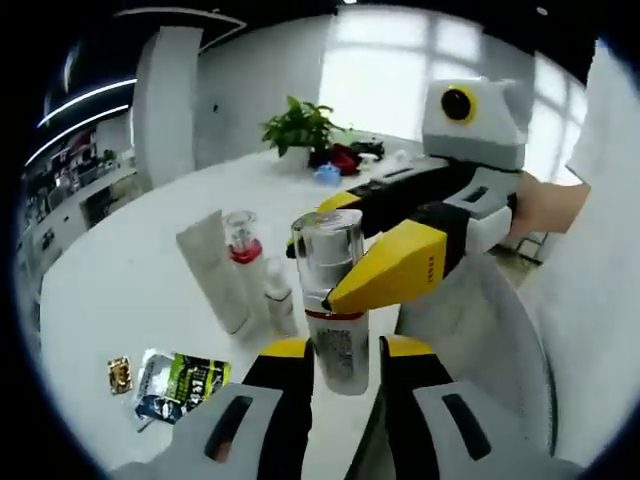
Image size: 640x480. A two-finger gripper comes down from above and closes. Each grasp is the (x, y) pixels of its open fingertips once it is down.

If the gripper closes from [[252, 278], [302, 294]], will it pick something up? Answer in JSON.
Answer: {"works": false, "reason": "blocked"}

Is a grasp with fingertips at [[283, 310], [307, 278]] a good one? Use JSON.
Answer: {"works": false, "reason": "misses"}

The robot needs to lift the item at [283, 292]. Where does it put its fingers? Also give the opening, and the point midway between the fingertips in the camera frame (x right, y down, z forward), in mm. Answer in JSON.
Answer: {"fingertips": [[264, 301], [289, 272]], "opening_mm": 55, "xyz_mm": [-74, 46, 238]}

